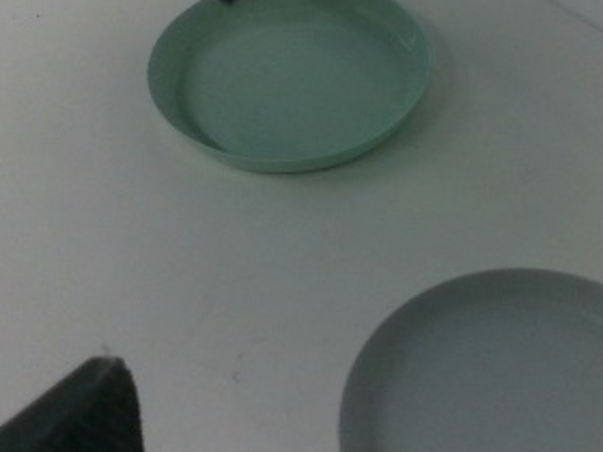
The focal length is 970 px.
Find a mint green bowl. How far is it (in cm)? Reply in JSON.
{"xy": [289, 69], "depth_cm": 67.3}
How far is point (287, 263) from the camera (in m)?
0.56
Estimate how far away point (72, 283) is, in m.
0.55
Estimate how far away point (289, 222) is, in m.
0.58
